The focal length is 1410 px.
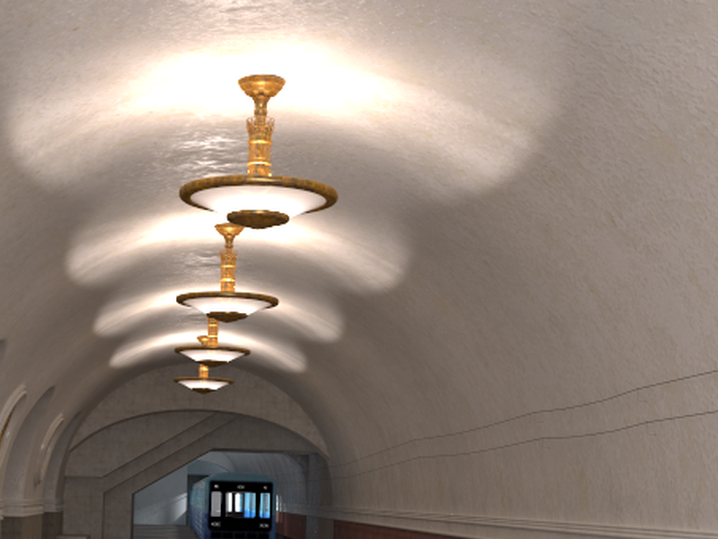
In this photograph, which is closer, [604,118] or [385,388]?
[604,118]

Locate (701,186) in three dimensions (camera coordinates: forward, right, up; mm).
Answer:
(7557, 1759, 416)

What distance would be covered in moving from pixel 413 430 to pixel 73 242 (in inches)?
281

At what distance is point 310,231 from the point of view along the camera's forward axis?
1364 centimetres

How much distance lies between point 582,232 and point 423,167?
1.47 m

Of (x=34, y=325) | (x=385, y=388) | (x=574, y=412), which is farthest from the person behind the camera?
(x=385, y=388)

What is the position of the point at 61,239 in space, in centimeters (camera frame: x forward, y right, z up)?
(1198, -255, 26)

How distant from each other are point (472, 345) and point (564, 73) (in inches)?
242

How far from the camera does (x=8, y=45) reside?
7114 millimetres

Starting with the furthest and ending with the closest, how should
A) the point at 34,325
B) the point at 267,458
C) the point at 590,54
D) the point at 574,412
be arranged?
1. the point at 267,458
2. the point at 34,325
3. the point at 574,412
4. the point at 590,54

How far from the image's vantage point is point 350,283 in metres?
15.3

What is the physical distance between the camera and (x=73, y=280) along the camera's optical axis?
46.2 feet

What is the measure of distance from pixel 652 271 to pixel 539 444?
4191mm

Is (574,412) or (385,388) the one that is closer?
(574,412)

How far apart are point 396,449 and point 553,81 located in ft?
42.1

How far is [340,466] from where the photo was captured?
26767 millimetres

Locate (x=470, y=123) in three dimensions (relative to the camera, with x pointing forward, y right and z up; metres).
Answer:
(9.02, 0.69, 0.90)

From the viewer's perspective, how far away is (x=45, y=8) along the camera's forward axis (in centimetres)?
692

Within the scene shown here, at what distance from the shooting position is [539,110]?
8.26m

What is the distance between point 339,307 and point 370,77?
822cm

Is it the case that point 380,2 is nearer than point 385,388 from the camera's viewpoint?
Yes

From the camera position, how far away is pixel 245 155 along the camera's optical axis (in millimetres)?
11038

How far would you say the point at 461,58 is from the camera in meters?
8.09
